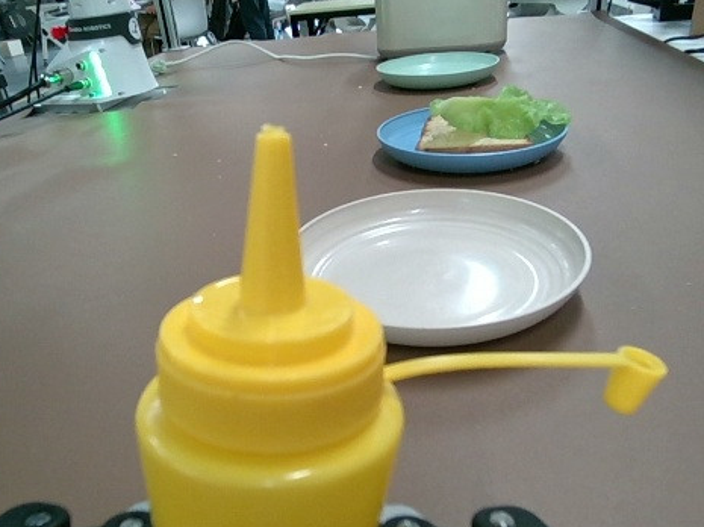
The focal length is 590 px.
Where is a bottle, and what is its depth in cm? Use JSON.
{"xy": [271, 415], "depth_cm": 8.3}
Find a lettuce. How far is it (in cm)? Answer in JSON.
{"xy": [513, 114], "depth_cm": 59.3}
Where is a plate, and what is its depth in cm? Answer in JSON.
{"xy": [453, 265], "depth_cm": 40.5}
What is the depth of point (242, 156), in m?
0.690
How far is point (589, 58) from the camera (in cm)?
99.0
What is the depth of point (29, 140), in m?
0.869
